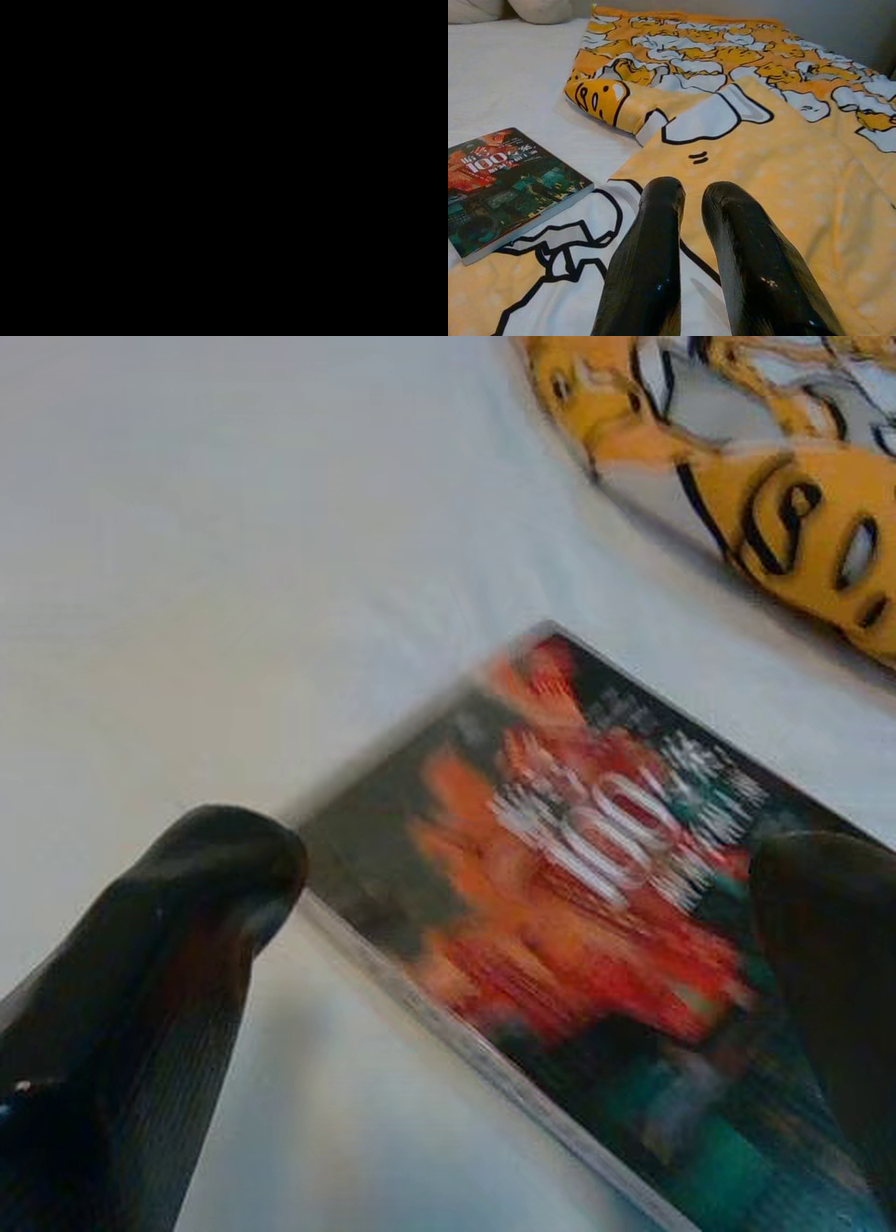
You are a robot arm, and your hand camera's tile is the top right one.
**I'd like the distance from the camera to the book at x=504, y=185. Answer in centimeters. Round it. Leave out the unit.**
32

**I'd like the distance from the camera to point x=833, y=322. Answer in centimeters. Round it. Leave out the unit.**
6

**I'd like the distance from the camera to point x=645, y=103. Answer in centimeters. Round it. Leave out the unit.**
42

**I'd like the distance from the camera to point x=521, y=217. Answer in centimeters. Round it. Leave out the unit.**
28

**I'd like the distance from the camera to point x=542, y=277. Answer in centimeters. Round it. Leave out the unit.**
24

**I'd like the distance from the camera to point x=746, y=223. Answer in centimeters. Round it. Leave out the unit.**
7

